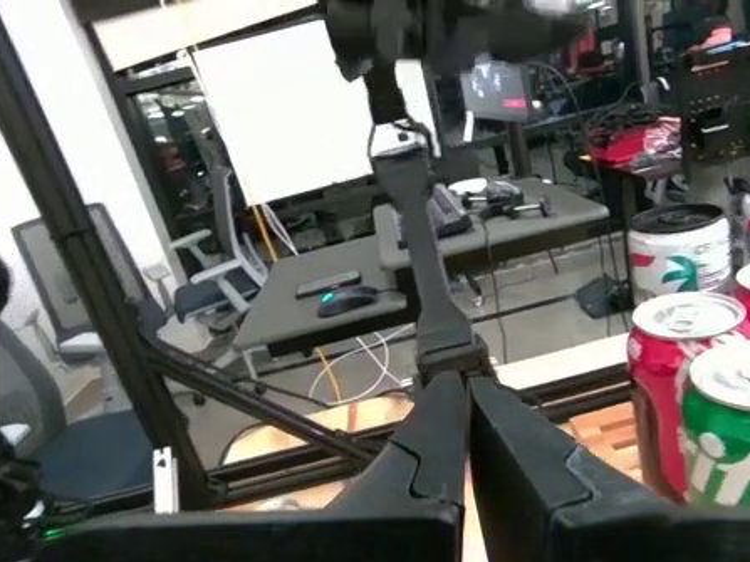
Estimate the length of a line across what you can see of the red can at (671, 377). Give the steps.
Physical size ≈ 10.2 cm
Opposite edges: (639, 453), (707, 292)
Apparent size = √((707 − 639)² + (453 − 292)²) = 175 px
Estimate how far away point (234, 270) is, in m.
2.833
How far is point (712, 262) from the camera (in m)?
0.317
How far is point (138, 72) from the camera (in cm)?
312.2
